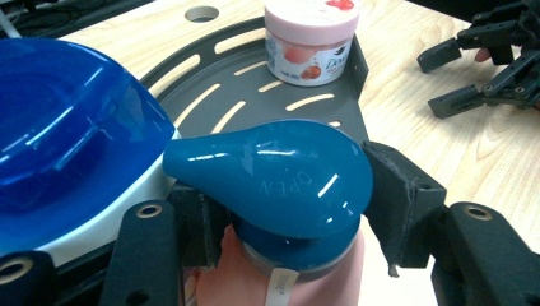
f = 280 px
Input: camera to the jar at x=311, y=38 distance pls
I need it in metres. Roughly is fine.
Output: 0.25 metres
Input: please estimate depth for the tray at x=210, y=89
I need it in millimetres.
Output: 300 millimetres
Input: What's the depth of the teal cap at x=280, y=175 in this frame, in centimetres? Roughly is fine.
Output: 5 centimetres
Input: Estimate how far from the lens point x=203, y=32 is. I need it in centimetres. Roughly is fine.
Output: 37 centimetres
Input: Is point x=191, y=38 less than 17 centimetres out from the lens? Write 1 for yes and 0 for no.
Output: 0
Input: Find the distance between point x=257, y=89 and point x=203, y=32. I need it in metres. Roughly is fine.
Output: 0.14 metres
